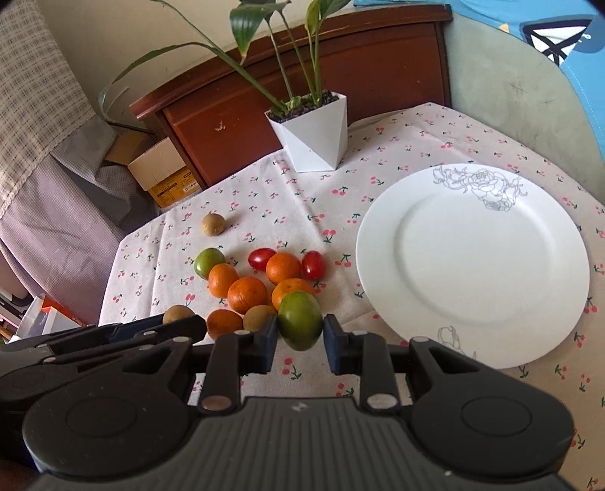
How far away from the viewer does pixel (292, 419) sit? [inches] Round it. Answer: Approx. 2 in.
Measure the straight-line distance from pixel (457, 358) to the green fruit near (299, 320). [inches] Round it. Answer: Approx. 3 in.
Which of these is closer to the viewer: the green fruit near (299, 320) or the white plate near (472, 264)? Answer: The green fruit.
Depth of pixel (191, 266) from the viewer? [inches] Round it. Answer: Approx. 12 in.
